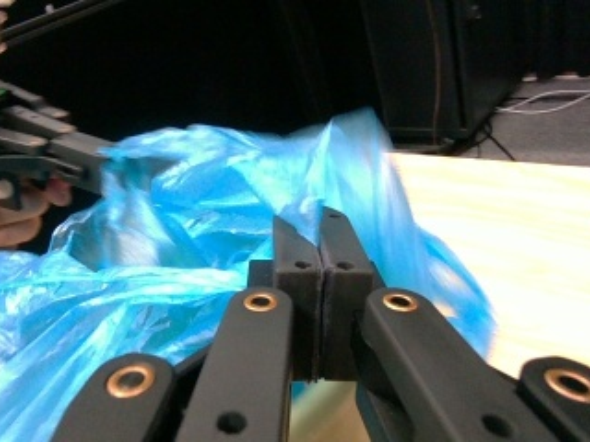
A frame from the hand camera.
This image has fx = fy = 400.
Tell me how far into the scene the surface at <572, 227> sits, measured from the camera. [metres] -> It's 0.425 metres away.
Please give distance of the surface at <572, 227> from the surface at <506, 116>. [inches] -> approx 67.2 inches
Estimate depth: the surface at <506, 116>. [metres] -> It's roughly 1.909 metres from the lens.
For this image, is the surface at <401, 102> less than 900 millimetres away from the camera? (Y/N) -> N.
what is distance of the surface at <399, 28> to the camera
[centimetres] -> That's 146.6 centimetres.
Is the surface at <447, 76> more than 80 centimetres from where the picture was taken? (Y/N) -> Y.
